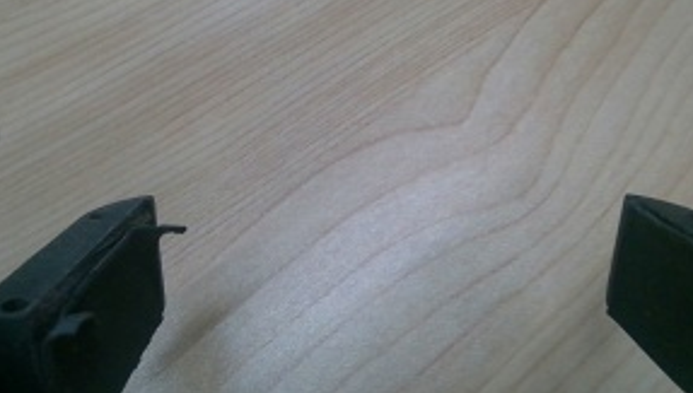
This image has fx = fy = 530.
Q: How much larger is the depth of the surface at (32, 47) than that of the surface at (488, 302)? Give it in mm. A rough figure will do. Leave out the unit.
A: 25
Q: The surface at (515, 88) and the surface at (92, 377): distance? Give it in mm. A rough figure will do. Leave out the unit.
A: 123
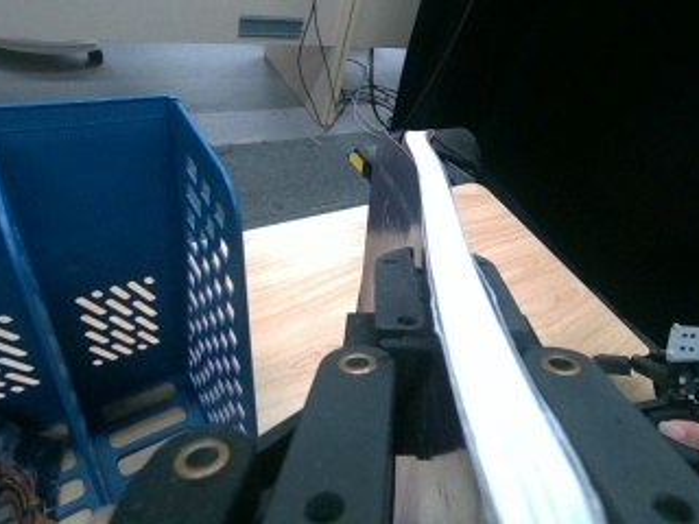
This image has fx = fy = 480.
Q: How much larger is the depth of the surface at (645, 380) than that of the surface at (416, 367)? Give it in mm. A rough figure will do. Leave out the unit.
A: 477
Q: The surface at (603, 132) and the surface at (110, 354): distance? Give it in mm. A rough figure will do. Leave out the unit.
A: 1393
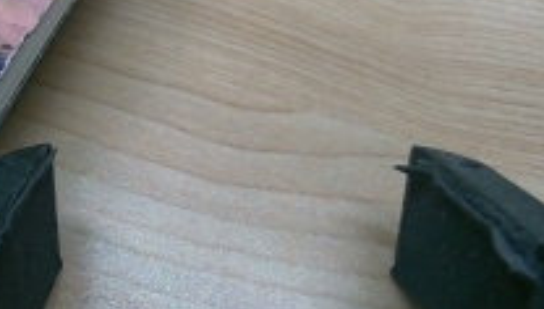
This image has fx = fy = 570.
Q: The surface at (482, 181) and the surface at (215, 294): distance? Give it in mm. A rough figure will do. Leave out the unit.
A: 50
